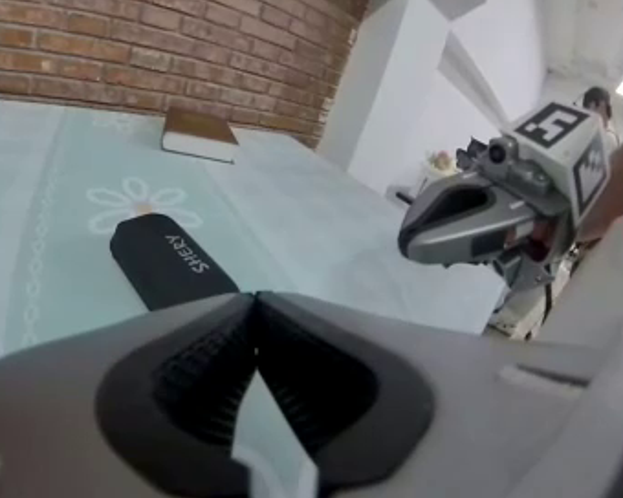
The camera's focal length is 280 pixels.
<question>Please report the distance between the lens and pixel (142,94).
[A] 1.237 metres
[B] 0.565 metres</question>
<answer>[B] 0.565 metres</answer>
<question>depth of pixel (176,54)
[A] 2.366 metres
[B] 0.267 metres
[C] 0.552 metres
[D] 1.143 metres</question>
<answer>[C] 0.552 metres</answer>
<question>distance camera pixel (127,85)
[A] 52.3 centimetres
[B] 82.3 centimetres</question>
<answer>[A] 52.3 centimetres</answer>
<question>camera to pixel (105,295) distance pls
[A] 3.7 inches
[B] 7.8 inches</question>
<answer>[B] 7.8 inches</answer>
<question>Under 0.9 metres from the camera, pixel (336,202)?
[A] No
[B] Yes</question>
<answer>[B] Yes</answer>
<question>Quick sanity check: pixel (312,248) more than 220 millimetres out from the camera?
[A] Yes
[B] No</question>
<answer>[A] Yes</answer>
